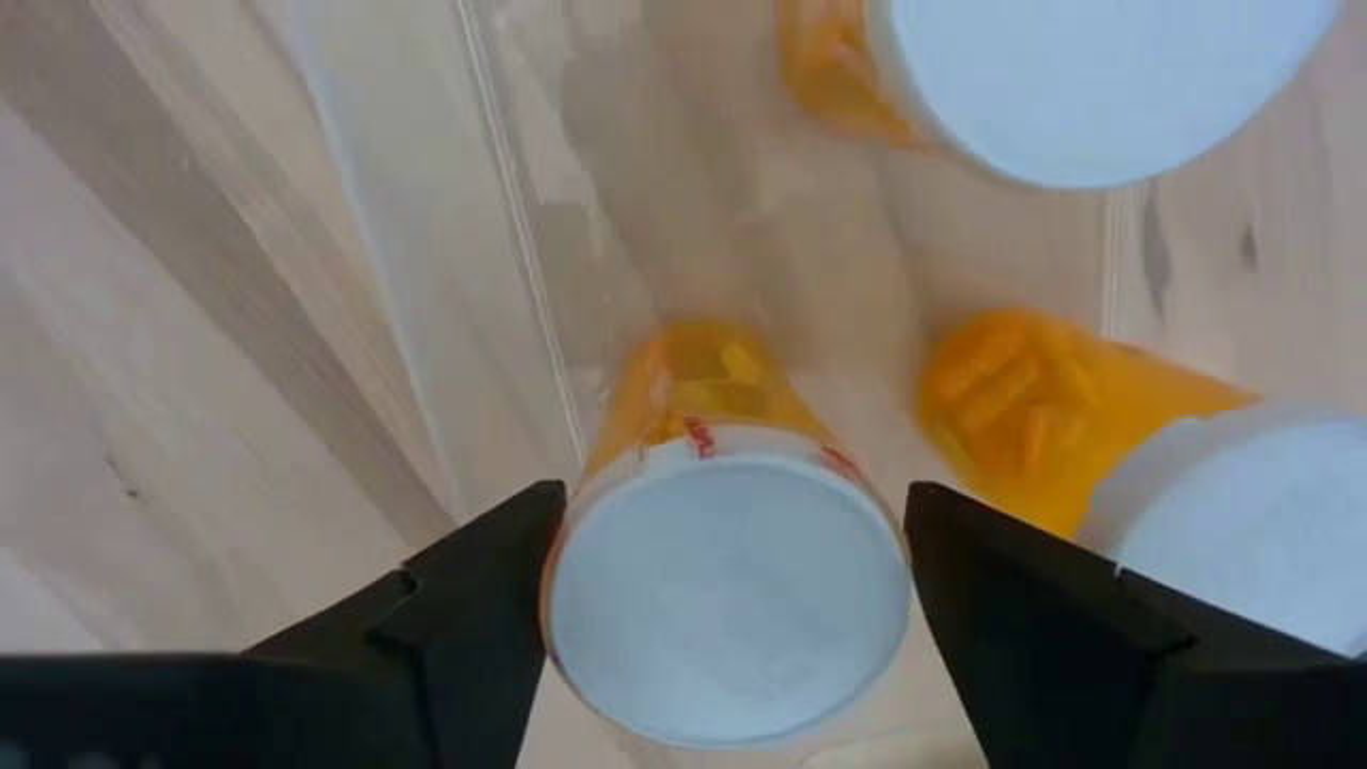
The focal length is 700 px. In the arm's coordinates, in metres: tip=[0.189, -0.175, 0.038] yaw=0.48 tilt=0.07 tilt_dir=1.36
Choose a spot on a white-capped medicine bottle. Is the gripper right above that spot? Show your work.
White-capped medicine bottle: pixel (720, 577)
Going straight down, the gripper lands at: (746, 506)
Error right in the image: about -0.006 m
Error up in the image: about 0.003 m
Image right, in the arm's axes = (cos(yaw), sin(yaw)) = (cos(0.48), sin(0.48)) = (0.887, 0.462)
Image up, in the arm's axes = (-sin(yaw), cos(yaw)) = (-0.462, 0.887)
Move = error right * image right + error up * image up = -0.006 * (0.887, 0.462) + 0.003 * (-0.462, 0.887) = (-0.007, 0.000) m
New position = tip + move = (0.189, -0.175) + (-0.007, 0.000) = (0.182, -0.175) m
Distance to move = sqrt((-0.007)^2 + 0.000^2) = 0.007 m
Lined up (within 0.02 m)? 0.007 < 0.02, so yes
